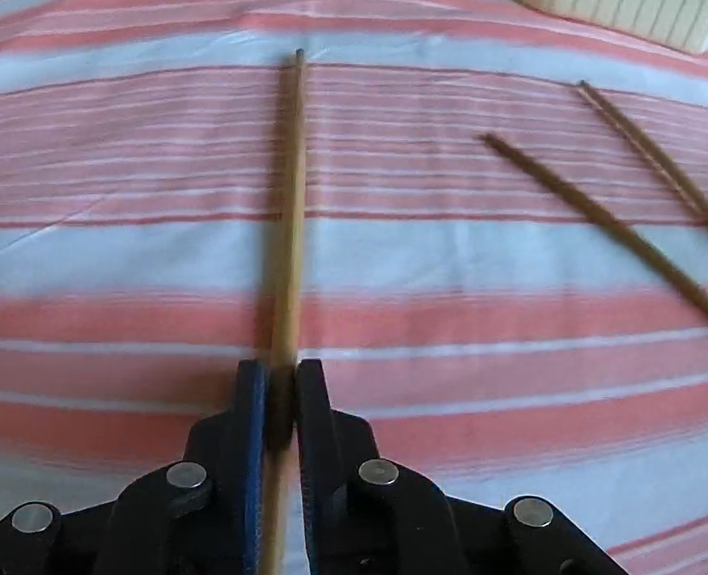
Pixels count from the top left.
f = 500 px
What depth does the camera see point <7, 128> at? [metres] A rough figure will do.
The z-distance from the camera to point <7, 128> is 0.17 m.
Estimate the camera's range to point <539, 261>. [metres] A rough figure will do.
Looking through the camera, point <539, 261> is about 0.16 m away.
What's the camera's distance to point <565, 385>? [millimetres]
The distance from the camera to point <565, 385> is 135 mm.
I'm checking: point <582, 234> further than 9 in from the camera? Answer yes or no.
no
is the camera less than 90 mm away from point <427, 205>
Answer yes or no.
no
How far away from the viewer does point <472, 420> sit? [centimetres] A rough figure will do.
In this image, the depth of point <472, 420> is roughly 13 cm.
